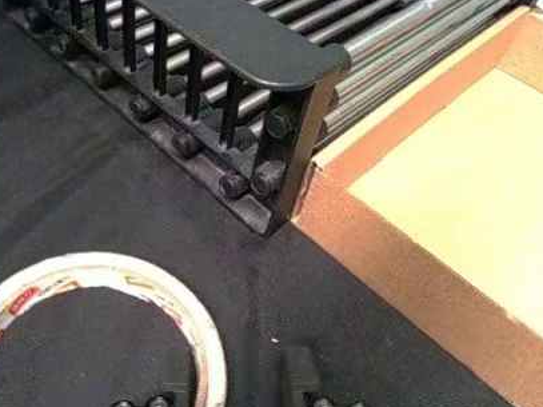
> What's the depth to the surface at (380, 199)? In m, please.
0.253
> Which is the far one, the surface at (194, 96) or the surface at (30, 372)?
surface at (194, 96)
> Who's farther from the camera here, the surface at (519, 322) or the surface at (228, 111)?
surface at (228, 111)
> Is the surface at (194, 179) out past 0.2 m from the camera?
Yes
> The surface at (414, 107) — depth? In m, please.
0.258
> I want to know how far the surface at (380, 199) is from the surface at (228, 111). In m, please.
0.086
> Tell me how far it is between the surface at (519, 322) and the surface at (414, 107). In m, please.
0.117
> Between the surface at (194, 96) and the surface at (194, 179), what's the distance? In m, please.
0.039
